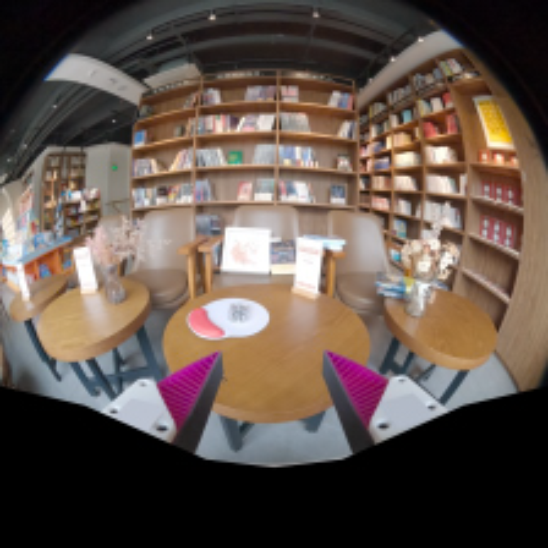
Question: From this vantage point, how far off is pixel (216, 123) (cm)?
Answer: Roughly 181.3 centimetres.

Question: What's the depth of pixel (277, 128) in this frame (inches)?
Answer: Roughly 72.0 inches.

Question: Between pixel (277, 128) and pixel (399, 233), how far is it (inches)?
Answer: Roughly 94.3 inches.

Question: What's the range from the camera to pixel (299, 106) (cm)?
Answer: Roughly 175.4 centimetres.

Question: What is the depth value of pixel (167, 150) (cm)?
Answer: Roughly 210.8 centimetres.

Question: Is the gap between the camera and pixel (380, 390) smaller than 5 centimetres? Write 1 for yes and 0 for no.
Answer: 0

